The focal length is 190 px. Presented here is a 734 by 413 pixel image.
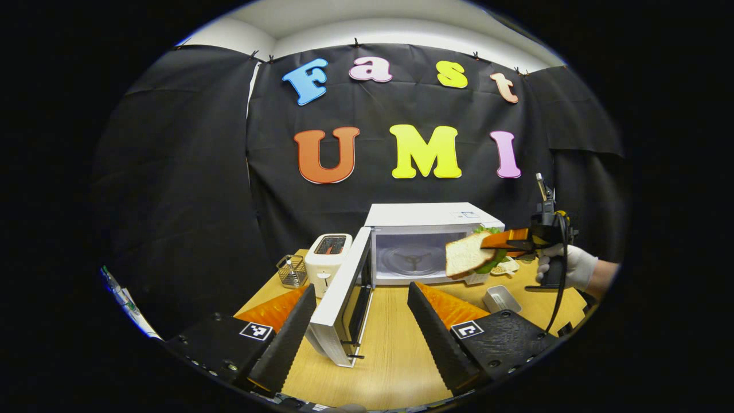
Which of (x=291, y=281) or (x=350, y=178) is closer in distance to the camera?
(x=291, y=281)

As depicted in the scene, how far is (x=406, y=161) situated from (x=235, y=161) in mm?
768

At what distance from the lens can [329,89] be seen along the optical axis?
2.289 feet

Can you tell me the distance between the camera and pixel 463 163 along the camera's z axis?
773 mm

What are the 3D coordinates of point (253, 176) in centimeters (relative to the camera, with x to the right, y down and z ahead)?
(-52.7, -17.3, 73.4)

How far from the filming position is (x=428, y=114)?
0.732 metres

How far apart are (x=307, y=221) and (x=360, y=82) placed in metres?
0.813

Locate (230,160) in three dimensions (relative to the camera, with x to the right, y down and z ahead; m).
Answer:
(-0.585, -0.237, 0.605)

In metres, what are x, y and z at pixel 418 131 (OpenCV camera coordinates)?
(0.243, -0.409, 0.755)

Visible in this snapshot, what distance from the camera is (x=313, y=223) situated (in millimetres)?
821

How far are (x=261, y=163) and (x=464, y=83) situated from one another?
3.809ft

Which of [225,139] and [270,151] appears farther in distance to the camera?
[270,151]

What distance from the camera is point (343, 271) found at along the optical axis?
0.869ft

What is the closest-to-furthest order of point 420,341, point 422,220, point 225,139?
point 420,341 → point 422,220 → point 225,139

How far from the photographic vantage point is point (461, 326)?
0.068m

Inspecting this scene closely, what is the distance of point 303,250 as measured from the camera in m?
0.770

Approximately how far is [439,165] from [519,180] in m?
0.489

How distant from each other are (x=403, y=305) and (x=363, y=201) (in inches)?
20.61

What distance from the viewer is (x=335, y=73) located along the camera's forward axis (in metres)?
0.673

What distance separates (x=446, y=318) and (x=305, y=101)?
973 mm

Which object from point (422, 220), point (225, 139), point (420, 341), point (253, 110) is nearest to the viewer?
point (420, 341)

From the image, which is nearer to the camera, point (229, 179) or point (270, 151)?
point (229, 179)

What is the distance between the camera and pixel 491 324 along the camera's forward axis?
6.1 centimetres
